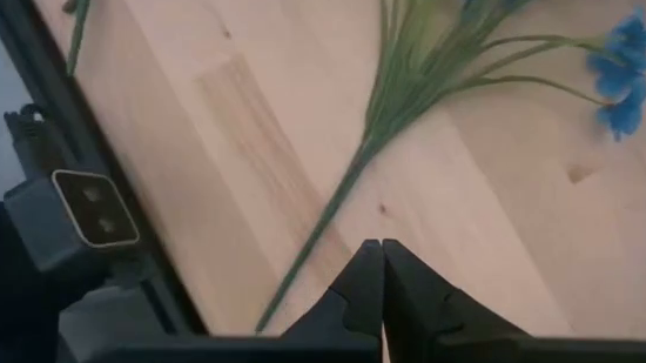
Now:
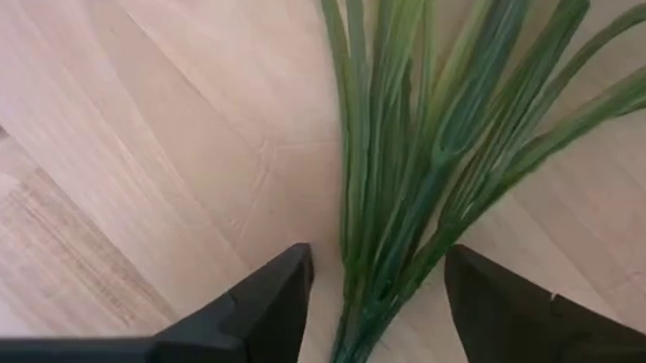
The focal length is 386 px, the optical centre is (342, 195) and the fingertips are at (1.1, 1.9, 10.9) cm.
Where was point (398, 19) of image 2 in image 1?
[411, 24]
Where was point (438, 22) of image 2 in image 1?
[428, 30]
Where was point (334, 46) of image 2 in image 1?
[382, 27]
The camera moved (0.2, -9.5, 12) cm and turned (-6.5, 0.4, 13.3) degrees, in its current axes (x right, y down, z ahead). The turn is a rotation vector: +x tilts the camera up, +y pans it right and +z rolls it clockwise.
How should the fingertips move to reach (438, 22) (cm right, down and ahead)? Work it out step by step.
In image 1: (428, 30)
Lens distortion: too large to triangulate
Depth ≈ 9.9 cm
Right of the camera = (x - centre x) · depth / focal length = (438 - 342) · 9.9 / 386 = 2.5 cm
Down from the camera = (y - centre y) · depth / focal length = (22 - 195) · 9.9 / 386 = -4.4 cm
Offset = (right, down, depth) - fingertips = (2.5, -4.4, 9.9) - (1.1, 1.9, 10.9) = (1.4, -6.3, -1.0) cm
Between the fingers? no
